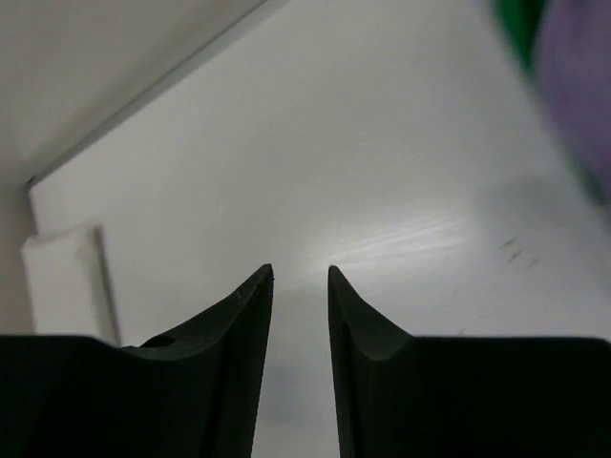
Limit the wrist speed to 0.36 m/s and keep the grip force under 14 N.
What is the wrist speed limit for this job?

0.36 m/s

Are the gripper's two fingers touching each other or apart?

The two fingers are apart, with a gap between their tips.

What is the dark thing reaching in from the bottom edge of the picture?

The robot's or hand-held gripper

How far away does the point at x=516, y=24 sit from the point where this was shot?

Approximately 204mm.

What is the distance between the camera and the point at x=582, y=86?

Approximately 186mm.

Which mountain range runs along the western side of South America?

The Andes run along the western side of South America.

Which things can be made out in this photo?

Black gripper fingers, a pale surface, a whitish item at the left, blurry purple and green material

